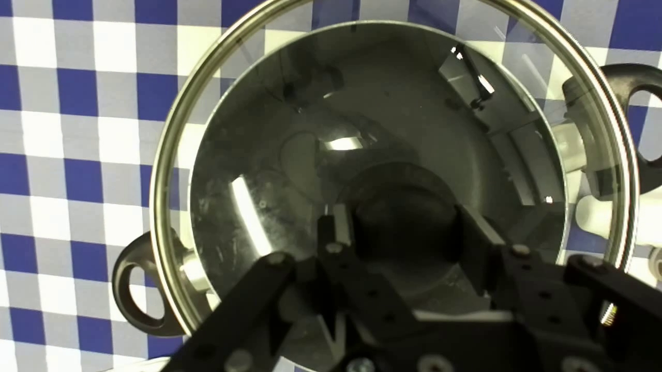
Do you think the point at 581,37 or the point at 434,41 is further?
the point at 581,37

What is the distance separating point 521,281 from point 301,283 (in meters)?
0.06

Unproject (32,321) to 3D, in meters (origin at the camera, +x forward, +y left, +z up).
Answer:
(0.431, 0.339, -0.152)

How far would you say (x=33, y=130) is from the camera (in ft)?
1.24

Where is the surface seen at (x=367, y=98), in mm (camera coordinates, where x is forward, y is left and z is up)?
(197, -19, 46)

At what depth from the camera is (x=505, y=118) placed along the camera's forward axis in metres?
0.20

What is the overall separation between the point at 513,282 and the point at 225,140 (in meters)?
0.15

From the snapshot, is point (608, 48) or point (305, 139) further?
point (608, 48)

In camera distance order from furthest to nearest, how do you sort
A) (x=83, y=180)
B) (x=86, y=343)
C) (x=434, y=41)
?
(x=86, y=343) → (x=83, y=180) → (x=434, y=41)

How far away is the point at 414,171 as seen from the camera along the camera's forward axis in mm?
169

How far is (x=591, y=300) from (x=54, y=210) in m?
0.46

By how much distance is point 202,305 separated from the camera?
8.36 inches

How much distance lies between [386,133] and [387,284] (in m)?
0.11

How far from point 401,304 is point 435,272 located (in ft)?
0.22

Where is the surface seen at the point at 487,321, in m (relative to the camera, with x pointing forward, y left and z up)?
(0.097, -0.040, -0.034)

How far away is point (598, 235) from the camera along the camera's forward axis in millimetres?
340

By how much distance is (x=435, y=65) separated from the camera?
0.637 ft

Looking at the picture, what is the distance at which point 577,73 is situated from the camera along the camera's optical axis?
19.4 cm

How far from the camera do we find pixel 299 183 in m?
0.20

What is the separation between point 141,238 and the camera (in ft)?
0.91

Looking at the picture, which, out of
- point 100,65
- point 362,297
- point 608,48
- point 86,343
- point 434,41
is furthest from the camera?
point 86,343

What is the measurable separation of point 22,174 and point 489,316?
464 millimetres
